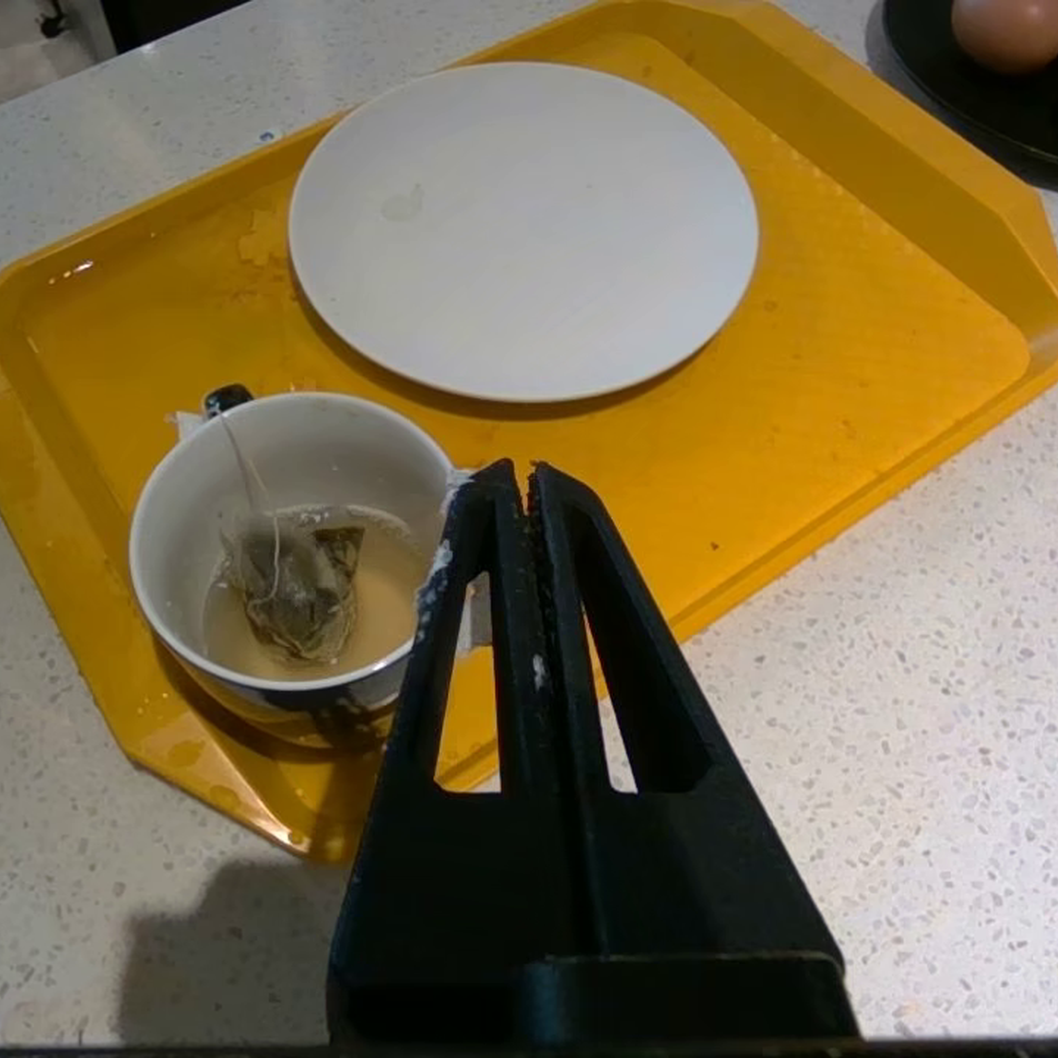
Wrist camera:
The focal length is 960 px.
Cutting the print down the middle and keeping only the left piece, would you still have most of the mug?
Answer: yes
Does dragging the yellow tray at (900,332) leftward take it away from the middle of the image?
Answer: no
